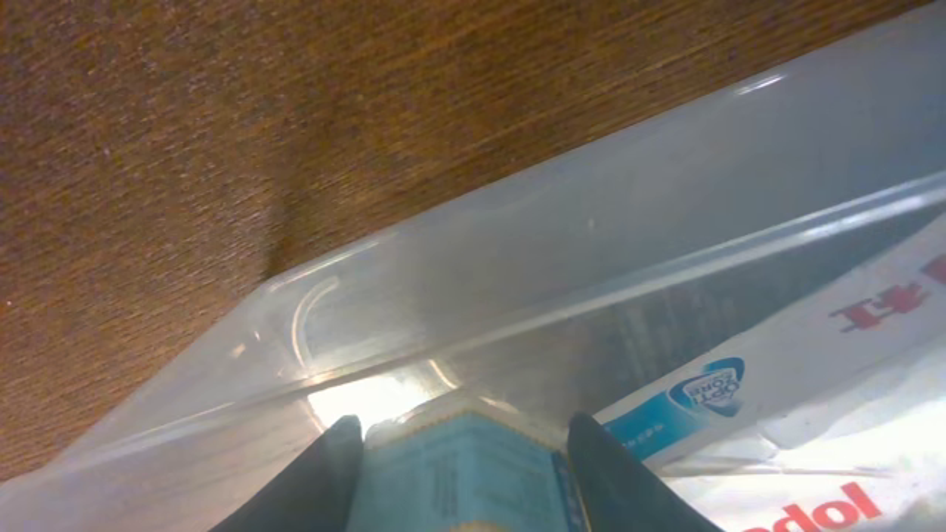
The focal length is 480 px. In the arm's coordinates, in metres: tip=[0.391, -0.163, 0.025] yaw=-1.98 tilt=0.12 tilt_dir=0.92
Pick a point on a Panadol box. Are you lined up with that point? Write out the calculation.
Panadol box: at (800, 442)
Going straight down, the gripper lands at: (485, 343)
Offset right in the picture: about 0.059 m
Offset up in the picture: about 0.007 m, after correcting for the viewing angle (in raw pixels, the point is below the landing spot)
Picture right, in the arm's axes = (cos(yaw), sin(yaw)) = (cos(-1.98), sin(-1.98)) = (-0.398, -0.917)
Picture up, in the arm's axes = (-sin(yaw), cos(yaw)) = (0.917, -0.398)
Move = offset right * picture right + offset up * picture up = 0.059 * (-0.398, -0.917) + 0.007 * (0.917, -0.398) = (-0.017, -0.057) m
Target = tip + move = (0.391, -0.163) + (-0.017, -0.057) = (0.374, -0.220) m
Distance to move = sqrt((-0.017)^2 + (-0.057)^2) = 0.059 m
Lined up (within 0.02 m)? 0.059 >= 0.02, so no
